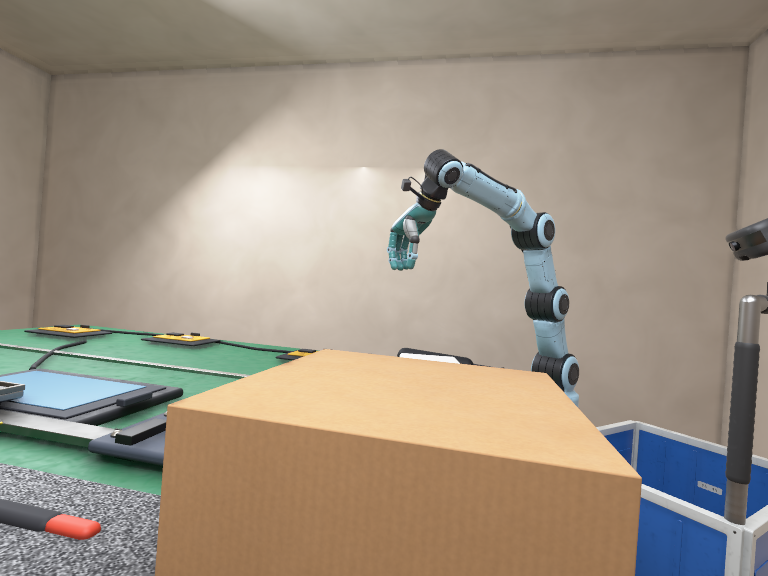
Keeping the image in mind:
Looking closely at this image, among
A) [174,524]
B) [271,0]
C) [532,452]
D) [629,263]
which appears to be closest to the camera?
[532,452]

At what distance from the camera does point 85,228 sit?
3502mm

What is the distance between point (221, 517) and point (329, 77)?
10.531ft

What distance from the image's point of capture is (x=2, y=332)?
6.772 ft

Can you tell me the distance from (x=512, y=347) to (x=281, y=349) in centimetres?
151.2

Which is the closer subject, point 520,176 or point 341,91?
point 520,176

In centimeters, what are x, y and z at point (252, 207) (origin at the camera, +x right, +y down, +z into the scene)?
(-100.2, -61.4, 318.7)

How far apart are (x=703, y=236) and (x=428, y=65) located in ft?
6.860

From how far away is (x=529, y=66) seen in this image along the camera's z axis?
2.784 meters

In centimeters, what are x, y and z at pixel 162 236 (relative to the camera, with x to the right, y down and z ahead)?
(-177.3, -41.2, 334.6)

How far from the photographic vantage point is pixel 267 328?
3.143 meters

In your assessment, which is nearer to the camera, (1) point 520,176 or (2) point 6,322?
(1) point 520,176

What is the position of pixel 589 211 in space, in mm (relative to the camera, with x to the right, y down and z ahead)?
(1323, -492, 2691)

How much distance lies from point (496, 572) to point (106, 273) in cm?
392.5

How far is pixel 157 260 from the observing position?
131.97 inches

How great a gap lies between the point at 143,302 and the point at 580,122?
3491 millimetres

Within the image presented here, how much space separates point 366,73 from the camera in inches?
118.80

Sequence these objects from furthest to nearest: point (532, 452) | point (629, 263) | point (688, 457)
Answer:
point (629, 263) → point (688, 457) → point (532, 452)

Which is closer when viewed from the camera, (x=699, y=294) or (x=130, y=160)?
(x=699, y=294)

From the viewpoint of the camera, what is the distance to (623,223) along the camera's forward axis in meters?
2.649

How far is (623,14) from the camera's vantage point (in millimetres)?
2333

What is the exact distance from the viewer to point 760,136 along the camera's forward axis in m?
2.359

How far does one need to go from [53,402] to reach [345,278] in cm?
214.4
